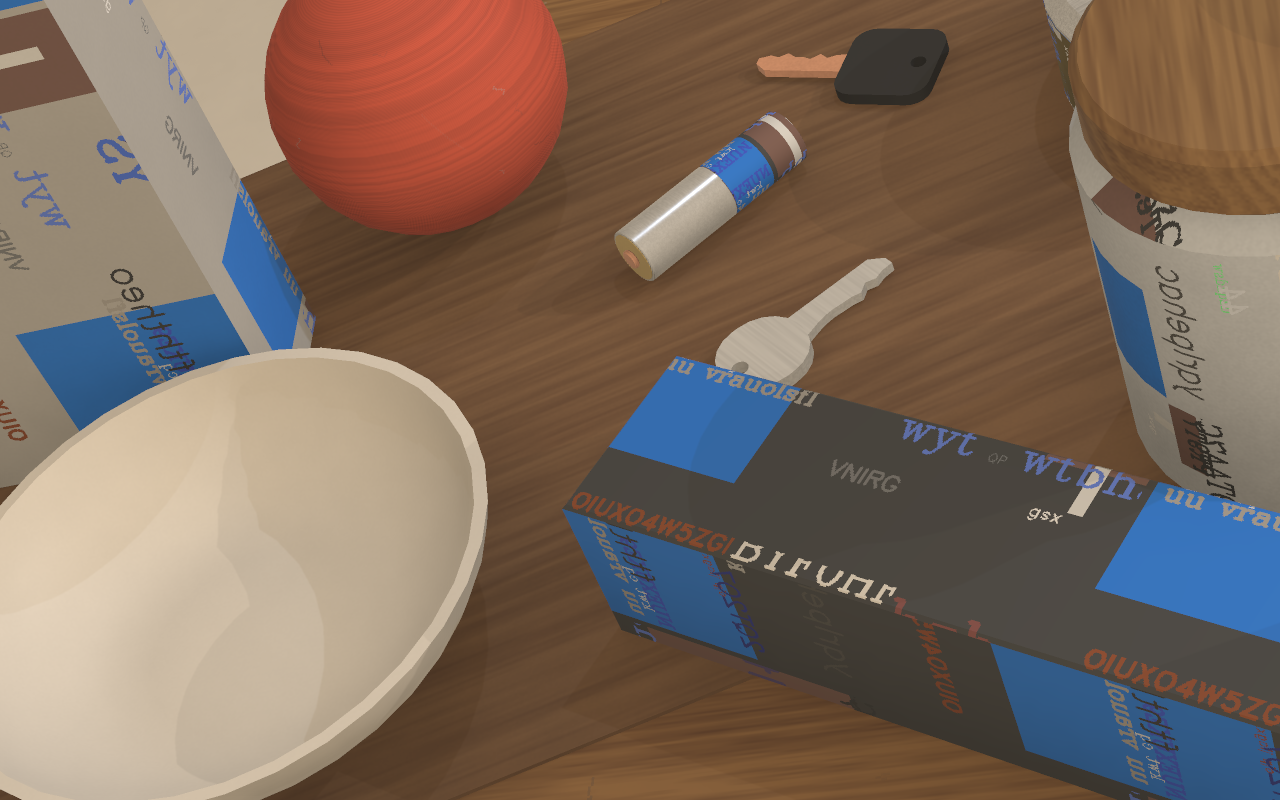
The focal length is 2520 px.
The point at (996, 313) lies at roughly 555 mm from the camera.
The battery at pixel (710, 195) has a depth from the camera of 593 mm.
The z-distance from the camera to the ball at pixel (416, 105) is 581 mm.
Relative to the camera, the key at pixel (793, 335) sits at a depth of 565 mm.
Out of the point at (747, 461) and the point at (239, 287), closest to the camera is the point at (747, 461).
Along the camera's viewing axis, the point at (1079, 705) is 441 mm out.
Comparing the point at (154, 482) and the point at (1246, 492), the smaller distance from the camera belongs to the point at (1246, 492).
